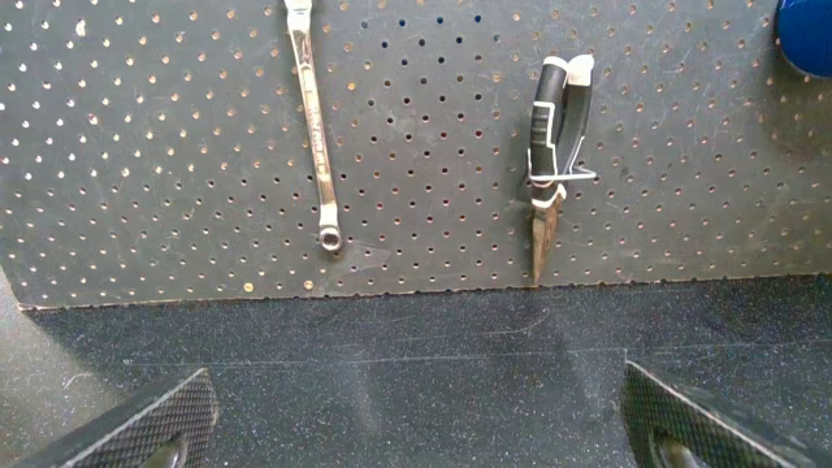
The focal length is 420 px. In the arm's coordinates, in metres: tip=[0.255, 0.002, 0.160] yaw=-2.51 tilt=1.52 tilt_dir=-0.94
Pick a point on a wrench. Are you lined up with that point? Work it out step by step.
Wrench: pixel (313, 130)
Where the gripper would land, going straight down: below the picture
Offset right in the picture ≈ -0.083 m
Offset up in the picture ≈ 0.233 m
Picture right, in the arm's axes = (cos(yaw), sin(yaw)) = (cos(-2.51), sin(-2.51)) = (-0.807, -0.590)
Picture up, in the arm's axes = (-sin(yaw), cos(yaw)) = (0.590, -0.807)
Move = offset right × picture right + offset up × picture up = -0.083 × (-0.807, -0.590) + 0.233 × (0.590, -0.807) = (0.204, -0.139) m
Target = tip + move = (0.255, 0.002) + (0.204, -0.139) = (0.459, -0.137) m
Distance to move = √(0.204² + (-0.139)²) = 0.247 m
Lined up (within 0.02 m)? 0.247 ≥ 0.02, so no
